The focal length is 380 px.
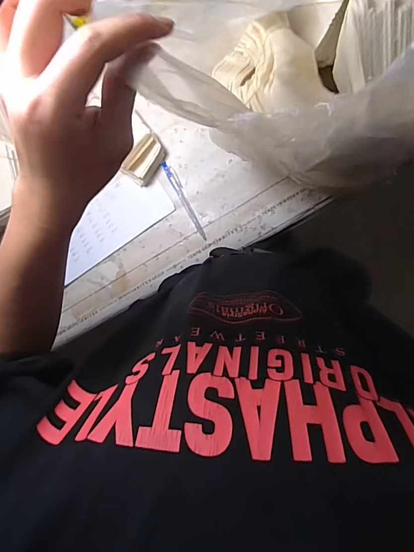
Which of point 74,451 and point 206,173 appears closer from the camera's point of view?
point 74,451

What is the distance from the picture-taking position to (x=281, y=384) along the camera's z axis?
288mm

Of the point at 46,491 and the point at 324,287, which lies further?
the point at 324,287

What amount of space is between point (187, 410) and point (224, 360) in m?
0.058

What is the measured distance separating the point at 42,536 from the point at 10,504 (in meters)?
0.031

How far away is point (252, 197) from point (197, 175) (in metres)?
0.097

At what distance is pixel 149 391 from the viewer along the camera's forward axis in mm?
287

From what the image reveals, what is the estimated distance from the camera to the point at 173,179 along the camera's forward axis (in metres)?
0.626

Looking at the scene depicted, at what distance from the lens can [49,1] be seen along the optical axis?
19.2 centimetres

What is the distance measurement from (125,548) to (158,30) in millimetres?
285

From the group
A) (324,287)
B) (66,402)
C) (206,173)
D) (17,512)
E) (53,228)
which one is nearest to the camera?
(17,512)

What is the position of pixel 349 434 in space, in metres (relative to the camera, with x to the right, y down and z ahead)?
(0.095, 0.105, 0.254)

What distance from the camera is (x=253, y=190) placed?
0.617 meters

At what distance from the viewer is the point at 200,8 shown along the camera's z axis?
25.6 centimetres

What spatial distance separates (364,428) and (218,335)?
0.444 ft

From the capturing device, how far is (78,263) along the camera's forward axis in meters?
0.665

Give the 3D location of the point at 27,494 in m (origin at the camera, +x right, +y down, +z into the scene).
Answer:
(-0.111, 0.135, 0.236)

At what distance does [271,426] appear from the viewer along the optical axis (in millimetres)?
255

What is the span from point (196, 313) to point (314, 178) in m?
0.269

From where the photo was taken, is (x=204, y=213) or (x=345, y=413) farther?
(x=204, y=213)

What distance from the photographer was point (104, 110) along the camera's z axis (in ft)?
0.769

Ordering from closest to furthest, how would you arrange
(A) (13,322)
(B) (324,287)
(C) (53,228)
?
(C) (53,228) → (A) (13,322) → (B) (324,287)

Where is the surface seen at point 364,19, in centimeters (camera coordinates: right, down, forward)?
(12.6, -20.5, 30.5)
